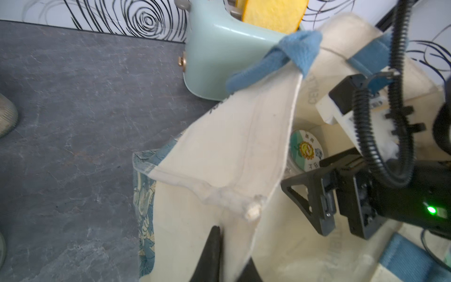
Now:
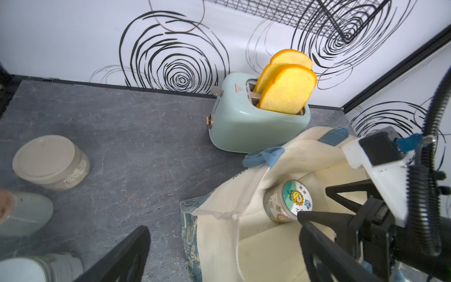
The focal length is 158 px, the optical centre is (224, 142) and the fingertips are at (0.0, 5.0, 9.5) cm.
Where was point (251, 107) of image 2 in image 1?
[231, 19]
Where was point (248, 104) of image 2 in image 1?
[227, 15]
